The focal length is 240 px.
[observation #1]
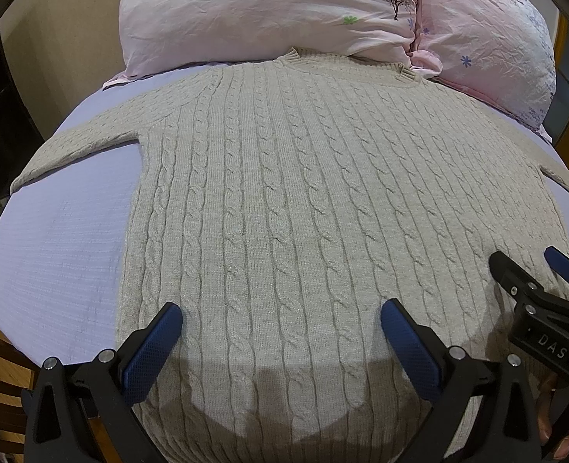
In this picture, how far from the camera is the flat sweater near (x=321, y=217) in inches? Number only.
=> 5.4
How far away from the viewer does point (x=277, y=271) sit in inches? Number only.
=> 4.7
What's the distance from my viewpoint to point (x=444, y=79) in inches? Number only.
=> 12.0
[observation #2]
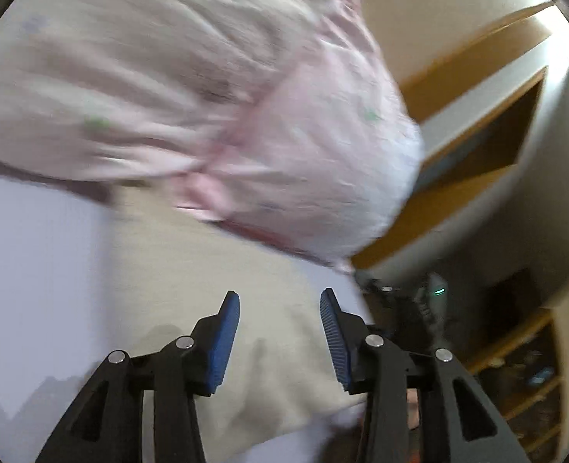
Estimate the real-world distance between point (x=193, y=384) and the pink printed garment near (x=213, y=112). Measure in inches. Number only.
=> 8.8
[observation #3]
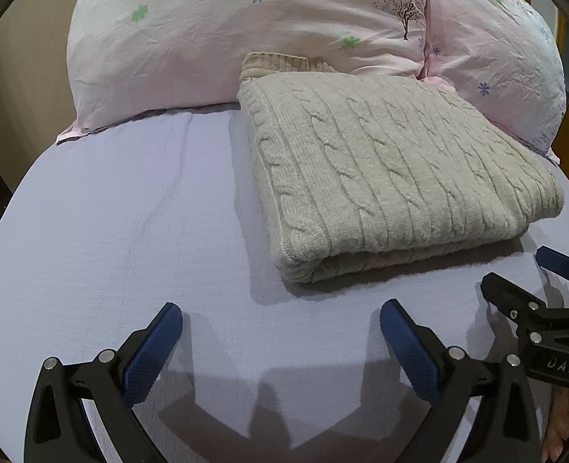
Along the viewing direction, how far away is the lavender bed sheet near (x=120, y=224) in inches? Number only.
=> 5.5
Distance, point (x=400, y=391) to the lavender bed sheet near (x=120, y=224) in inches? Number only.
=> 7.7
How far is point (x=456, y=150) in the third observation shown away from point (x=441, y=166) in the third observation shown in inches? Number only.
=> 1.3
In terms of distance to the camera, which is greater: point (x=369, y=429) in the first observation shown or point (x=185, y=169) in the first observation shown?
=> point (x=185, y=169) in the first observation shown
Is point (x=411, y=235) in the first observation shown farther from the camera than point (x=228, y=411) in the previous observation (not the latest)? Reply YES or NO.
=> NO
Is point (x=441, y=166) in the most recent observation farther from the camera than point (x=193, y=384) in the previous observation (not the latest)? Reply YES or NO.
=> YES
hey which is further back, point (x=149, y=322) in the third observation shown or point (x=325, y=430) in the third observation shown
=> point (x=149, y=322) in the third observation shown
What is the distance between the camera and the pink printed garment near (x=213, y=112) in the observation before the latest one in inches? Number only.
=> 8.1
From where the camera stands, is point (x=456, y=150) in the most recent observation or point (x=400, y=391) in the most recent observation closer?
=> point (x=400, y=391) in the most recent observation
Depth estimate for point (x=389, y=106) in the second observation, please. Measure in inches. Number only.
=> 12.2
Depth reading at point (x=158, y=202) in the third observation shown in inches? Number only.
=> 5.9
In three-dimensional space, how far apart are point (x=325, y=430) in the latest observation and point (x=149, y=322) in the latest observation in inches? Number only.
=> 3.9
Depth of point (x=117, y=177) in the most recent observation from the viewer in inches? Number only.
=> 6.8
